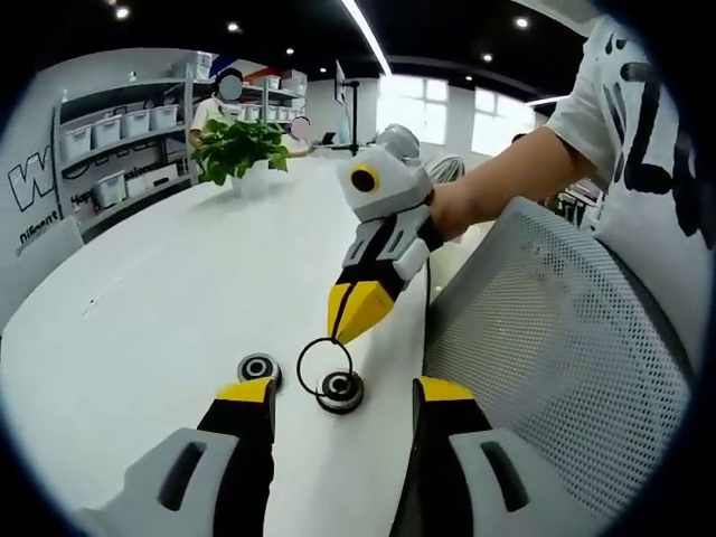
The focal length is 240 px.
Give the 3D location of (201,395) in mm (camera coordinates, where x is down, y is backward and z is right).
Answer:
(122, -178, -152)

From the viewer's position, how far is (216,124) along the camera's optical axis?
0.605 metres

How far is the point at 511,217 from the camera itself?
0.699 ft

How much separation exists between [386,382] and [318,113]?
5.761m

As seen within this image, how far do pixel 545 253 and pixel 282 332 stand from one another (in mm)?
289

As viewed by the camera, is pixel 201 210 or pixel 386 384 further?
pixel 201 210

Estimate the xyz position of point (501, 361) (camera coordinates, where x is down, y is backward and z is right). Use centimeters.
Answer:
(7.9, -17.2, 13.2)

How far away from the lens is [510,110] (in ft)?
11.194

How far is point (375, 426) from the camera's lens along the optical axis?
175 mm

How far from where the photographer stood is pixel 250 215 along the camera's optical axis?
1.927 feet

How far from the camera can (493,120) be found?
368.6 centimetres

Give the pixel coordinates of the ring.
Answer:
(326, 363)

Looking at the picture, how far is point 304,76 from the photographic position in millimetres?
3430

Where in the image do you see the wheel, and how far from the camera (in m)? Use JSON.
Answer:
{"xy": [338, 389], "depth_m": 0.187}

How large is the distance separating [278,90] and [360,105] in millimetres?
2236

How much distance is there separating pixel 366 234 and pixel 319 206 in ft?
1.503

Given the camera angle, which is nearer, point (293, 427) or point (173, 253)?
point (293, 427)

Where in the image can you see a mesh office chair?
[559, 337]

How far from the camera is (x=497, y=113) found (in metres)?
3.580

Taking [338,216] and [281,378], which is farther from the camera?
[338,216]
